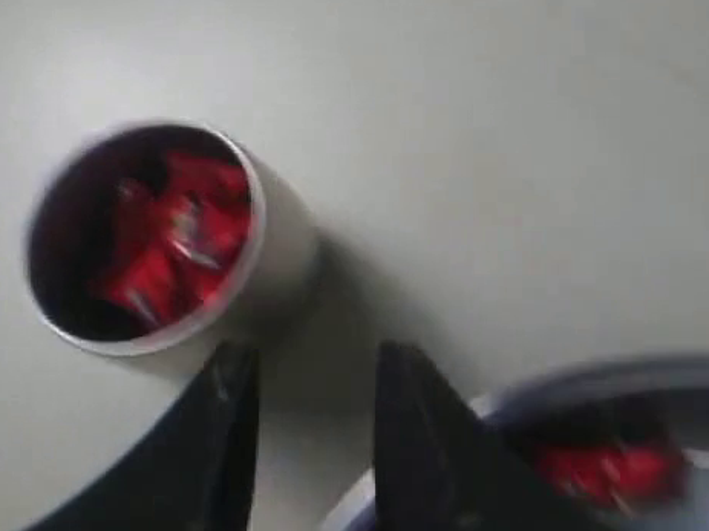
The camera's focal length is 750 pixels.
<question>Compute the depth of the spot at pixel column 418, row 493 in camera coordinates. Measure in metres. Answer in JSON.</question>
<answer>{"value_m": 0.089}</answer>
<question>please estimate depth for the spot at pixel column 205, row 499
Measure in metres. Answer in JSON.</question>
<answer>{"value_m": 0.075}</answer>
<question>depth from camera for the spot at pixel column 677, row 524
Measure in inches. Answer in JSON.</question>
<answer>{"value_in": 8.6}</answer>
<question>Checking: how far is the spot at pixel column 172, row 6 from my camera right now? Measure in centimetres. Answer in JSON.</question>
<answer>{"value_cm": 29.6}</answer>
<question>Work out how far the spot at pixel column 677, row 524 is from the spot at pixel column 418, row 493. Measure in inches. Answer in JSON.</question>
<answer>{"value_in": 6.2}</answer>
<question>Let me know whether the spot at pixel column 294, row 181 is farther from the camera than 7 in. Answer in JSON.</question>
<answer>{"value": true}</answer>
